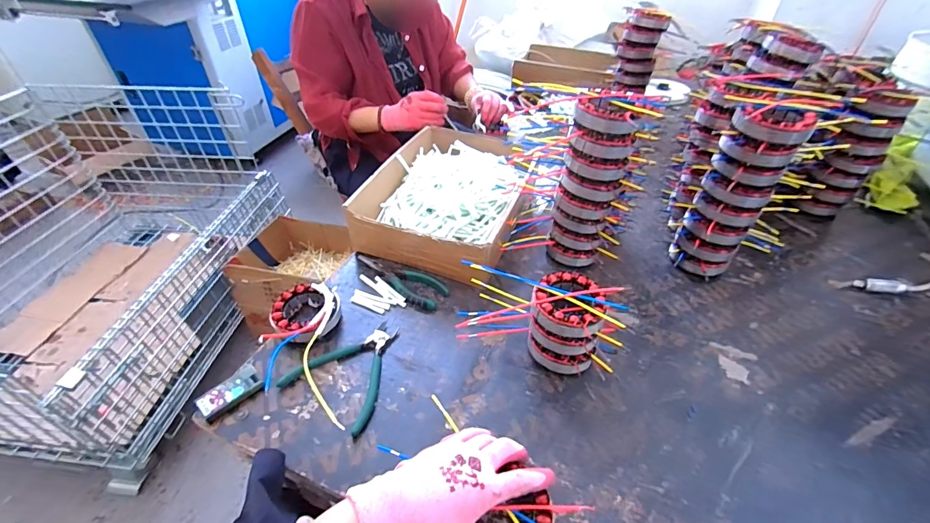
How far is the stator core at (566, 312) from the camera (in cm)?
48.5
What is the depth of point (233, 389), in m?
0.461
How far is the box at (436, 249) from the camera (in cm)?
73.2
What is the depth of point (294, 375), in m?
0.493
